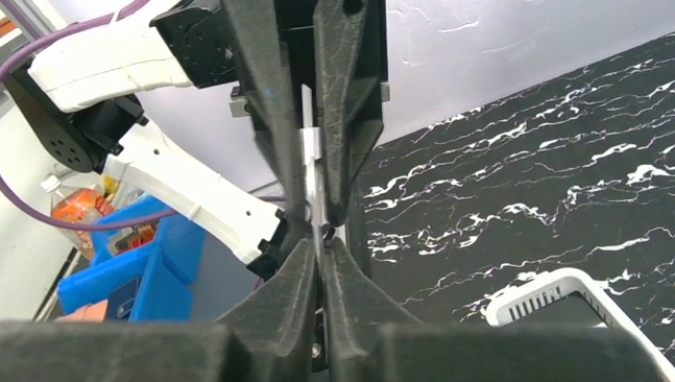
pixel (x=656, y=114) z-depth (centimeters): 60.5
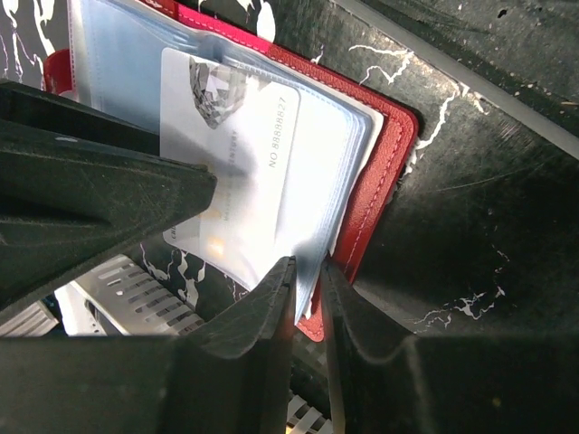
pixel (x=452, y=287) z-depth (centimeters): 12.2
